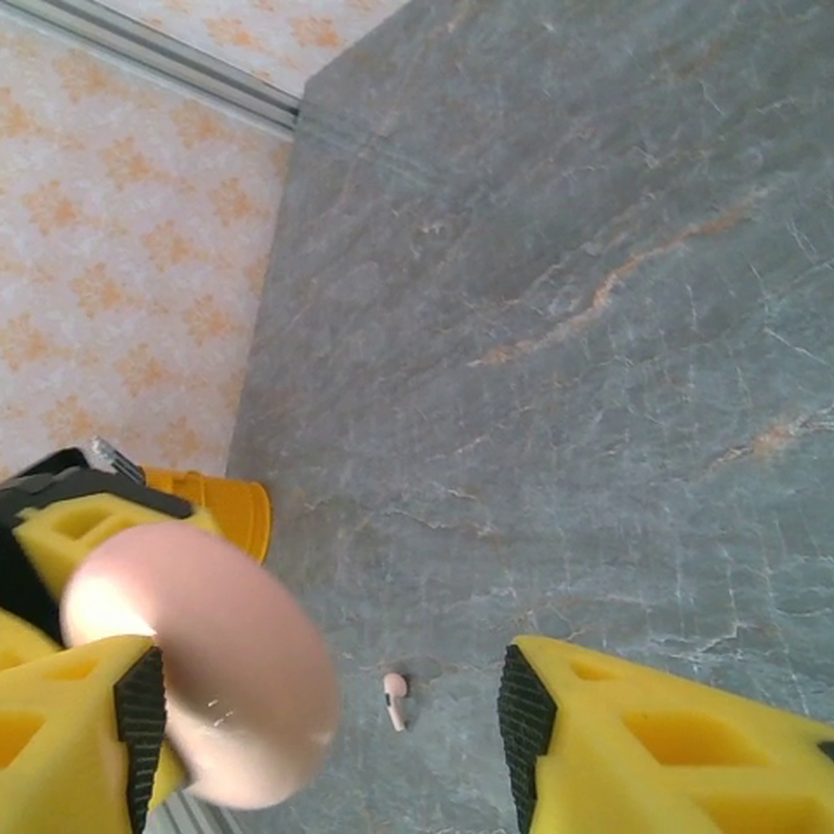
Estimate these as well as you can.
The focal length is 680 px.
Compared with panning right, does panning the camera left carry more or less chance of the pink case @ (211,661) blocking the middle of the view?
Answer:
More
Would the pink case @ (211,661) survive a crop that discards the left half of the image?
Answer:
No
